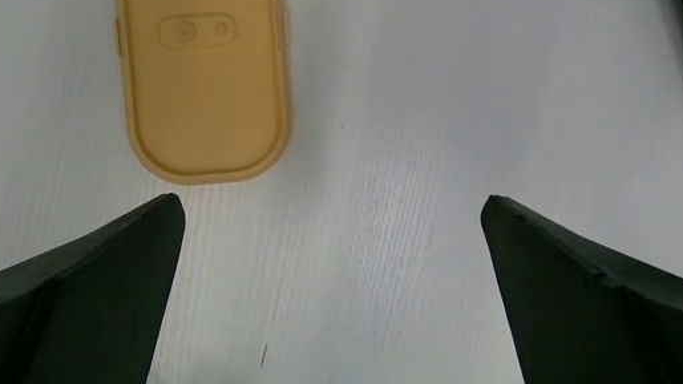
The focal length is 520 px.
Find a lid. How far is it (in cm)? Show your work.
Position in the image: (201, 16)
Edges: (119, 36), (284, 24)
Span in pixels = sqrt((284 - 119)^2 + (36 - 24)^2) = 165 px
True span ≈ 10.1 cm
Depth = focal length * true span / span in pixels = 520 * 10.1 / 165 = 31.8 cm
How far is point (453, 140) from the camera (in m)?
0.341
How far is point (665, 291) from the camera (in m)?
0.080
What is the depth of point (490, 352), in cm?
34.8
